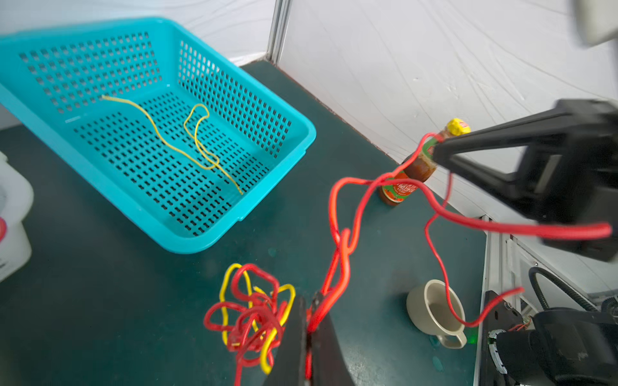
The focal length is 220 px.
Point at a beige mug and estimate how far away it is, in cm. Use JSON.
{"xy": [430, 314], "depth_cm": 29.4}
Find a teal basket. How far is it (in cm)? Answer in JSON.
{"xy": [142, 60], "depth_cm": 38.0}
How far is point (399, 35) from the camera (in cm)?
46.9
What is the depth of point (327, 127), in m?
0.540
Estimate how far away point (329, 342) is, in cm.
6.9
